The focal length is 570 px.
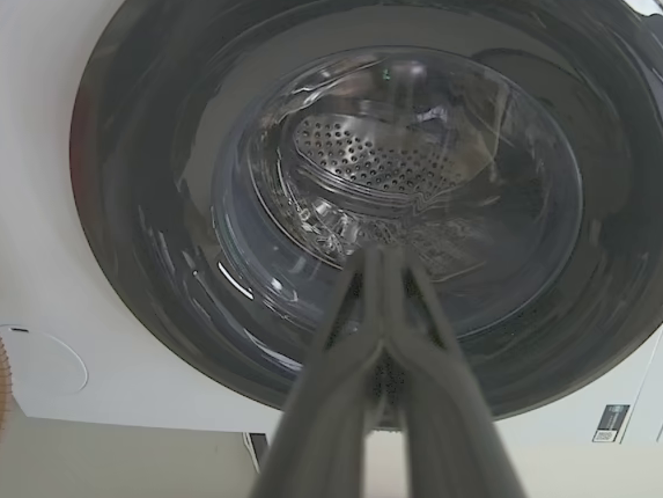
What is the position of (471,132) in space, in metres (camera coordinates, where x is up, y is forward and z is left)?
(0.091, 0.426, -0.110)

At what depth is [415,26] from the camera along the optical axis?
34.5 cm

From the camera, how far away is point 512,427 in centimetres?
61.2

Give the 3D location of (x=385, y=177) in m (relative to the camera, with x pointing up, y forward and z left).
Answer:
(0.061, 0.473, -0.047)

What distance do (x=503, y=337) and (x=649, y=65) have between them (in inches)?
11.03

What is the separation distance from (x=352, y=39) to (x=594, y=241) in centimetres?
24.4

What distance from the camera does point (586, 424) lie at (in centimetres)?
59.7

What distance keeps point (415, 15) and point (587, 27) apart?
10.4 cm

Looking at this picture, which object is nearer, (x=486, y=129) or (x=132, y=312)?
(x=486, y=129)

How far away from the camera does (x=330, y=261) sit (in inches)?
21.29

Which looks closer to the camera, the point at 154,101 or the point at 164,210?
the point at 154,101

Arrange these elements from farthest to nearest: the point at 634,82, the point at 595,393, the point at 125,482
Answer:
the point at 125,482
the point at 595,393
the point at 634,82

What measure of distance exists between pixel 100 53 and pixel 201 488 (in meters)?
1.080

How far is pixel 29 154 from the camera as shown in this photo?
0.469 m

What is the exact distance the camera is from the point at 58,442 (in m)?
0.826

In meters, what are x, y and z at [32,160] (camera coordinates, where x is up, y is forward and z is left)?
(0.073, 0.472, 0.240)

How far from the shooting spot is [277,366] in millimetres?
563

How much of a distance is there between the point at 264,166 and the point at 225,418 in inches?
13.17

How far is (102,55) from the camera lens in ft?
1.221

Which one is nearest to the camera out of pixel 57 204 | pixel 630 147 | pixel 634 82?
pixel 634 82

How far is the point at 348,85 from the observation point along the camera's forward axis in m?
0.410

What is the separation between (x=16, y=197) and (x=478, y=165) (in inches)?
15.42

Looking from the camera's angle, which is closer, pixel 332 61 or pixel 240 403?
pixel 332 61
